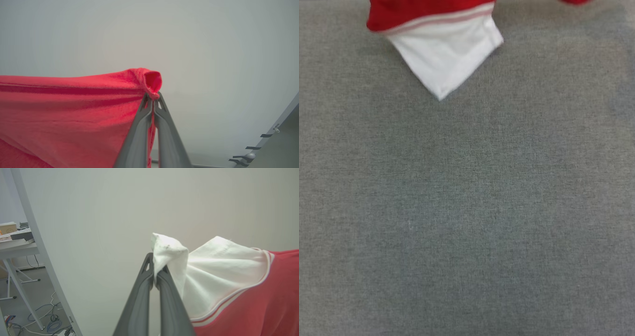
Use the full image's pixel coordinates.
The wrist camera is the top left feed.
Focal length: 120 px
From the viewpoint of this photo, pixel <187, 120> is 46 centimetres away.
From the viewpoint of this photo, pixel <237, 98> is 40 centimetres away.
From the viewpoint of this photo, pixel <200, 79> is 37 centimetres away.
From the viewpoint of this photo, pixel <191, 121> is 46 centimetres away.
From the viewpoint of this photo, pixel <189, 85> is 38 centimetres away.
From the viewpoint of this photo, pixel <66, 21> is 32 centimetres away.
